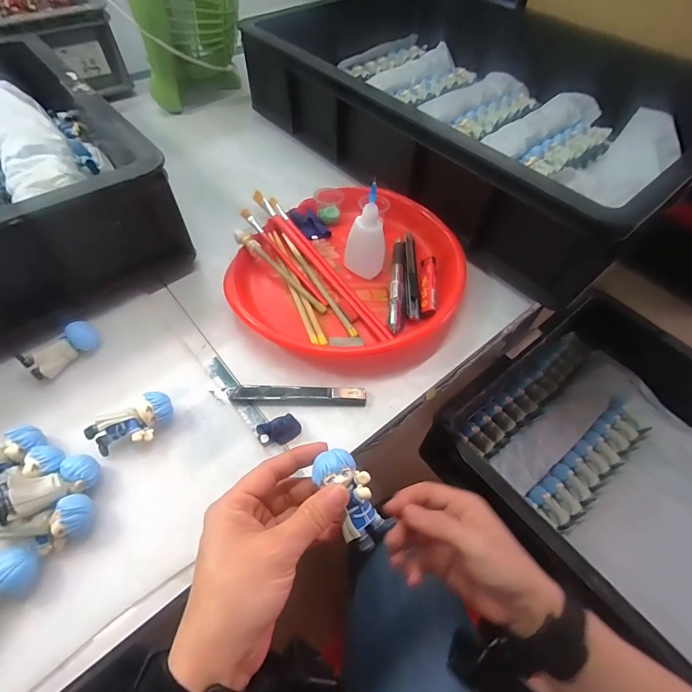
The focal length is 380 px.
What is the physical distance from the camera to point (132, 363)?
0.368 meters

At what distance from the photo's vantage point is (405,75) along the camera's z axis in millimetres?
664

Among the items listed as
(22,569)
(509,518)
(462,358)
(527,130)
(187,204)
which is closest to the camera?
(22,569)

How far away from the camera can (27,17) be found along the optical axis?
0.540 m

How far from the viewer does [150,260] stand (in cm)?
41.2

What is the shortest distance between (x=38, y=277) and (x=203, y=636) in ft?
1.149

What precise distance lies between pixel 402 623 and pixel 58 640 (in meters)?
0.320

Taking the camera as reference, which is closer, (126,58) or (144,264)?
(144,264)

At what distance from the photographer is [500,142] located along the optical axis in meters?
0.535

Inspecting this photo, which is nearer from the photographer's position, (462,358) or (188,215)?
(462,358)

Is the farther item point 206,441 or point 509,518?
point 509,518

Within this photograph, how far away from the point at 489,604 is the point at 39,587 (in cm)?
31.6

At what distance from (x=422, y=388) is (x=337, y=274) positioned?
0.513ft

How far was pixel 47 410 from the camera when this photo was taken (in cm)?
33.9

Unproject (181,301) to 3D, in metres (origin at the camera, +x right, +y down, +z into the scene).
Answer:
(-0.178, -0.048, 0.414)

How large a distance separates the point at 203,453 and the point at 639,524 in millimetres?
569

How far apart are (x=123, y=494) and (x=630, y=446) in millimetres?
664

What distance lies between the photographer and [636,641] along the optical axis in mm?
375

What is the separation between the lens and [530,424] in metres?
0.601

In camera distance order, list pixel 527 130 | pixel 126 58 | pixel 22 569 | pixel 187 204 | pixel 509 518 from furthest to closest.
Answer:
pixel 126 58 > pixel 527 130 > pixel 187 204 > pixel 509 518 > pixel 22 569

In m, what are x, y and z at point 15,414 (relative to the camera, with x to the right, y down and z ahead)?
(-0.290, 0.060, 0.335)

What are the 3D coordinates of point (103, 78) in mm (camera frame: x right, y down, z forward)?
(-402, -444, 633)

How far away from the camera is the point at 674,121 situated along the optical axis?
0.514 meters
